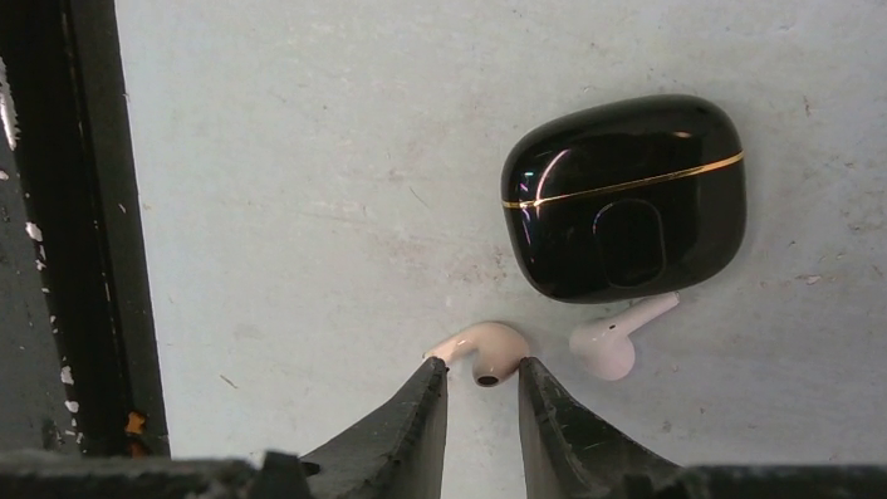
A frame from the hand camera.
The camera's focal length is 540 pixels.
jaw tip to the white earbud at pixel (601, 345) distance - 3.4 centimetres
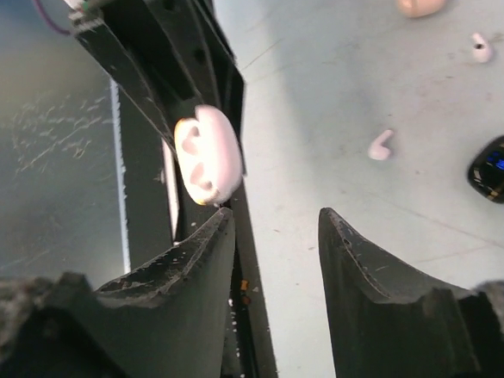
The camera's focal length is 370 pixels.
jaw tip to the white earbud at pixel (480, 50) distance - 27.7 centimetres
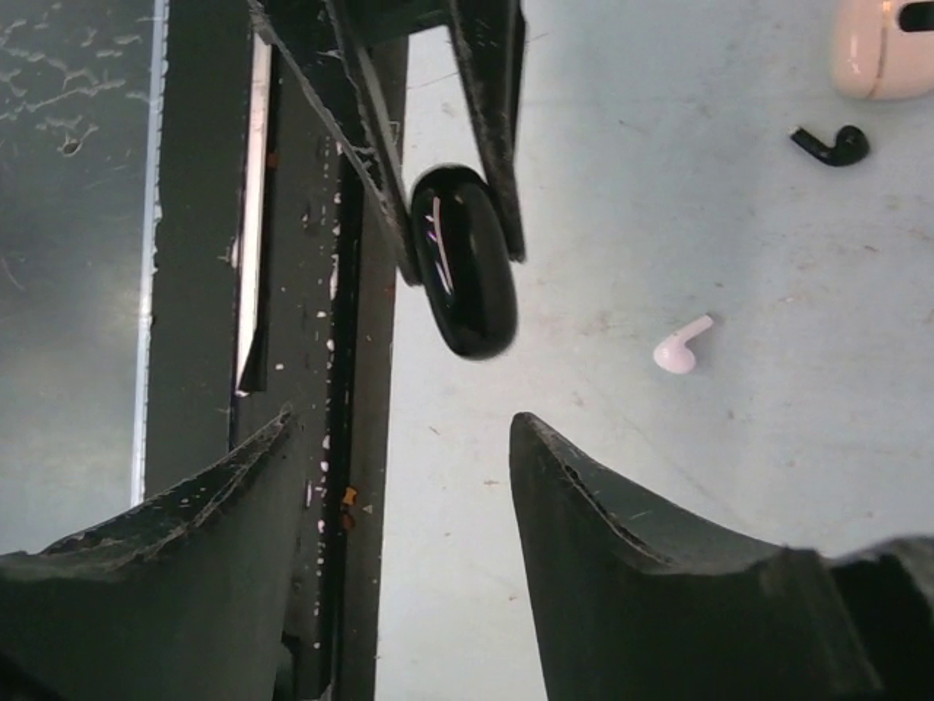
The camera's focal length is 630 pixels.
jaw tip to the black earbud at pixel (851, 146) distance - 24.9 centimetres
